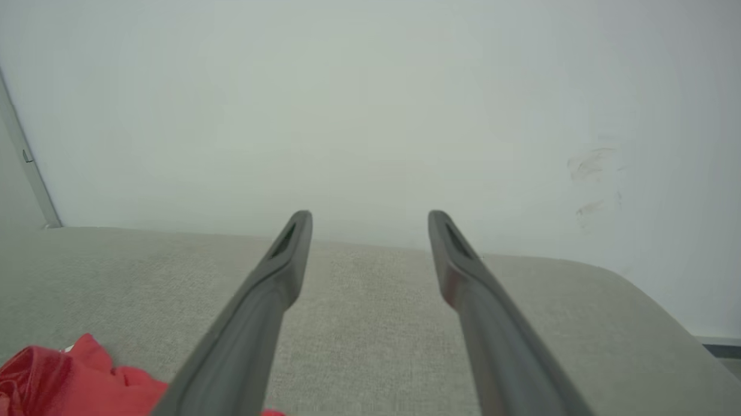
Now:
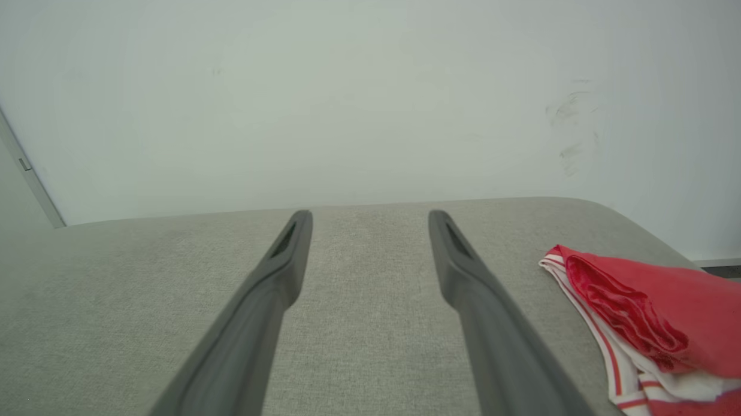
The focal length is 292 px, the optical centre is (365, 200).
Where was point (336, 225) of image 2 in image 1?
[330, 270]
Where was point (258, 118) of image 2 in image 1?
[265, 138]
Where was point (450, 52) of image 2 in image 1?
[471, 94]
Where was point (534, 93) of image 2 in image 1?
[556, 144]
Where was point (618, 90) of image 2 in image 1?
[646, 151]
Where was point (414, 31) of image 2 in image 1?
[436, 68]
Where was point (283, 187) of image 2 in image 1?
[283, 210]
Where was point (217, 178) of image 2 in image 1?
[216, 193]
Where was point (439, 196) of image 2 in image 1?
hidden
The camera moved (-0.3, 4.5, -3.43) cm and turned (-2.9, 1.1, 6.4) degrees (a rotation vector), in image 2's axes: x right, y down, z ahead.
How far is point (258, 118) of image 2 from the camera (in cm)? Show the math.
In image 1: (265, 138)
Lens distortion: small
Corrected for the turn = (265, 138) rotated by (2.9, -1.1, -6.4) degrees = (250, 134)
Parallax in y = 134 - 118 = 16 px
Pixels from centre = 134 - 200 = -66 px
Depth = (focal length * move down - pixels from centre * move ahead) / parallax = (292 * 4.5 - (-66) * (-3.43)) / 16 = (1314 - 226.38) / 16 = 1087.62 / 16 = 68.0 cm
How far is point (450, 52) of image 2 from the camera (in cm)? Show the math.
In image 1: (471, 94)
Lens distortion: small
Corrected for the turn = (471, 94) rotated by (2.9, -1.1, -6.4) degrees = (453, 67)
Parallax in y = 67 - 52 = 15 px
Pixels from centre = 67 - 200 = -133 px
Depth = (focal length * move down - pixels from centre * move ahead) / parallax = (292 * 4.5 - (-133) * (-3.43)) / 15 = (1314 - 456.19) / 15 = 857.81 / 15 = 57.2 cm
